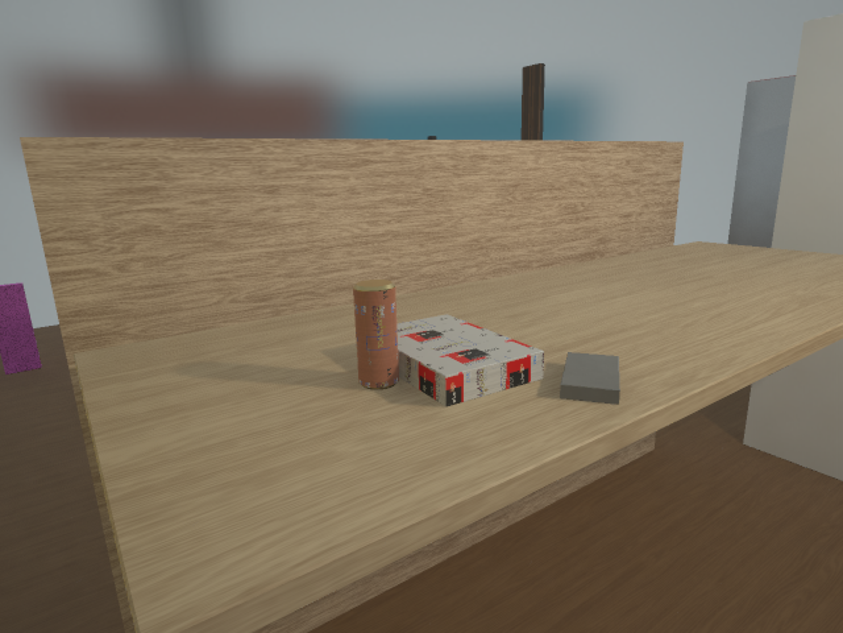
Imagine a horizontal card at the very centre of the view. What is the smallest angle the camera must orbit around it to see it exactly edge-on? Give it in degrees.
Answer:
around 15°
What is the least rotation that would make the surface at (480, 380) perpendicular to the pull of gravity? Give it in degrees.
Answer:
around 90°
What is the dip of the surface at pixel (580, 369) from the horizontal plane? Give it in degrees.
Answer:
around 0°
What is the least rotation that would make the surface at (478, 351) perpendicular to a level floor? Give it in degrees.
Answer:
around 90°
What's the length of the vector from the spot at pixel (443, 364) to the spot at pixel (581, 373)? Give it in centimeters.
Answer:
around 17.4cm
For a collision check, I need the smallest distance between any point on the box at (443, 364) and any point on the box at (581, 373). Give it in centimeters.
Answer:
around 2.6cm
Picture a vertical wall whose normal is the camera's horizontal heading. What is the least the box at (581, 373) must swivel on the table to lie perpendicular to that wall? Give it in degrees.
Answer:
around 19°
